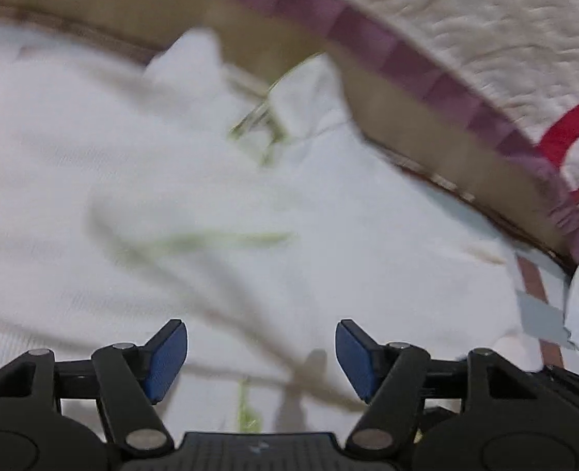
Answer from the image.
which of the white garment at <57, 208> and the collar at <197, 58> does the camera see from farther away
the collar
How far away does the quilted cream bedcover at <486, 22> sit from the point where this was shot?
approximately 29.1 cm
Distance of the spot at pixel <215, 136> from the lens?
approximately 27.4 cm
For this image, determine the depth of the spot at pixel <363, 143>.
approximately 37.1 cm
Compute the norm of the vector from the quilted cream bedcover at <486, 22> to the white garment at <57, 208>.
approximately 38.3 cm
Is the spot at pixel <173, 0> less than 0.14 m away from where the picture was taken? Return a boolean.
false
